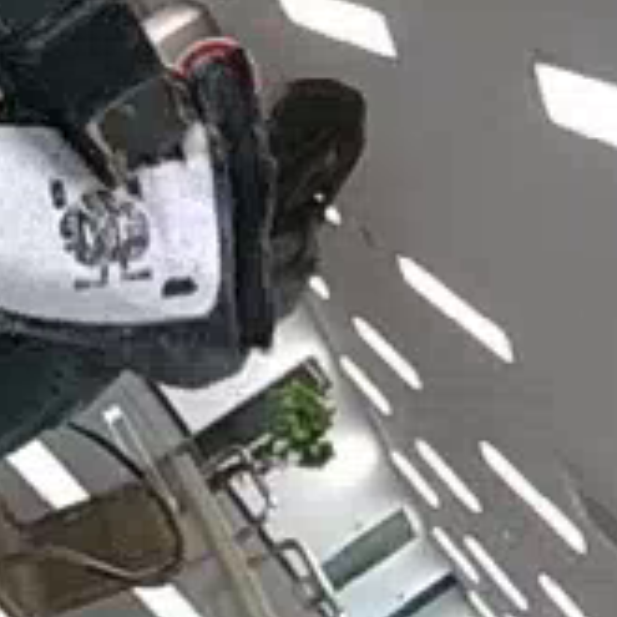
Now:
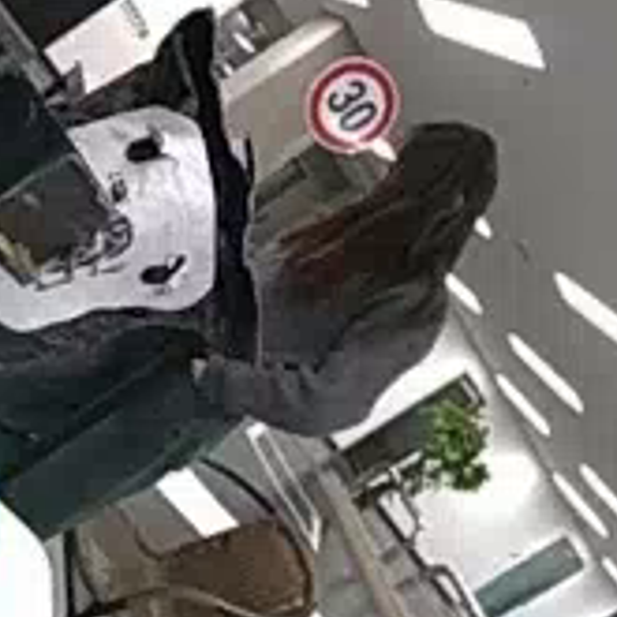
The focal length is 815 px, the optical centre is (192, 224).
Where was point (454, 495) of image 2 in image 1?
[301, 473]
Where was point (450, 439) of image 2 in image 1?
[298, 419]
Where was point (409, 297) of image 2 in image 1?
[285, 249]
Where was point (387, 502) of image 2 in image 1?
[237, 484]
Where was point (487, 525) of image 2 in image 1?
[332, 501]
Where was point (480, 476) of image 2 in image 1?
[326, 454]
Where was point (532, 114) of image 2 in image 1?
[382, 102]
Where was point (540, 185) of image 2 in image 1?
[387, 171]
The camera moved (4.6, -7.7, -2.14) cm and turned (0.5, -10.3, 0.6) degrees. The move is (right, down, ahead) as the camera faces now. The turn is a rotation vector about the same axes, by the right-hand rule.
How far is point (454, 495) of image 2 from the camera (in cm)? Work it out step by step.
Same point in image 1: (301, 473)
Lens distortion: small
With the camera's turn undone = (301, 473) rotated by (-0.5, 10.3, -0.6) degrees = (459, 489)
Disparity in y = 489 − 495 = -6 px, too small to triangulate
Depth by eye ≈ 898.8 cm
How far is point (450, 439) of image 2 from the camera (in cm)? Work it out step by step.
Same point in image 1: (298, 419)
Lens distortion: small
With the camera's turn undone = (298, 419) rotated by (-0.5, 10.3, -0.6) degrees = (455, 433)
Disparity in y = 433 − 439 = -6 px, too small to triangulate
Depth by eye ≈ 891.8 cm
